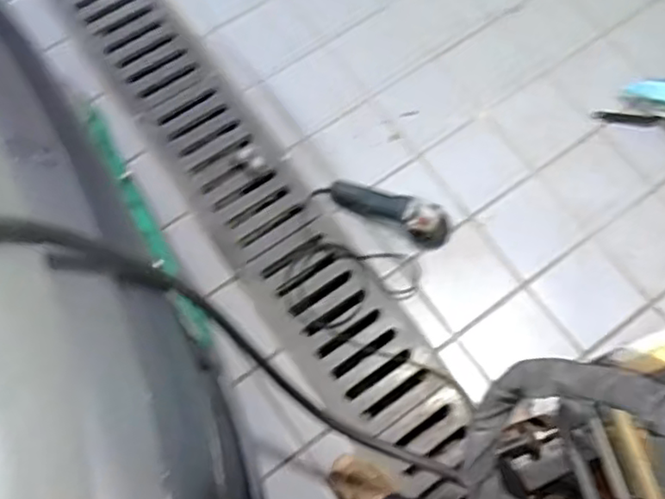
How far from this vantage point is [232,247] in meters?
1.690

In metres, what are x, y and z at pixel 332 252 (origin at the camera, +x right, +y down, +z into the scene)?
(0.007, 0.006, 1.570)

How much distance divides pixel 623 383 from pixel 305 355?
0.918 metres

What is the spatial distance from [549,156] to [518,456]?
2.492ft

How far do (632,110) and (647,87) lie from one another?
0.064 meters

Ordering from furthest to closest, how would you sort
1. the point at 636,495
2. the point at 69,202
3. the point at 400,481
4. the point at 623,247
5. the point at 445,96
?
the point at 445,96, the point at 623,247, the point at 400,481, the point at 69,202, the point at 636,495

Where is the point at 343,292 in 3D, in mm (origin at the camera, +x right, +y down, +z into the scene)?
(31, 100, 1545)

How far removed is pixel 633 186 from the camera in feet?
5.150

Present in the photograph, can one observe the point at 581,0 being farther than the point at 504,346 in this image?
Yes

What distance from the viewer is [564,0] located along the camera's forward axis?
5.796ft

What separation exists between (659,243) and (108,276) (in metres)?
1.270

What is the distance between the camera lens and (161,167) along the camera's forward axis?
1676 mm

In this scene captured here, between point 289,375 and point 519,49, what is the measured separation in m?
1.035

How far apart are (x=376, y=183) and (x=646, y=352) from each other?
1024 mm

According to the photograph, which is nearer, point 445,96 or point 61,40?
point 445,96

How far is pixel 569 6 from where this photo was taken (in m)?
1.751

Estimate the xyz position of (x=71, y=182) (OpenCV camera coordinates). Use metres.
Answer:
(-0.311, -0.081, 0.841)

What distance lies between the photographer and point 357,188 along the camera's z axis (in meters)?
1.550

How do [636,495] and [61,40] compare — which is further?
[61,40]

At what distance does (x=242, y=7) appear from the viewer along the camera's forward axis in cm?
182.6

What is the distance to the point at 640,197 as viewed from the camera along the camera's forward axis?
155.6cm

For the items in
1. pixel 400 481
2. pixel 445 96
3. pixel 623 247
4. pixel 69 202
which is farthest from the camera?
pixel 445 96

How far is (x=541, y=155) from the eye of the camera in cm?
163.2
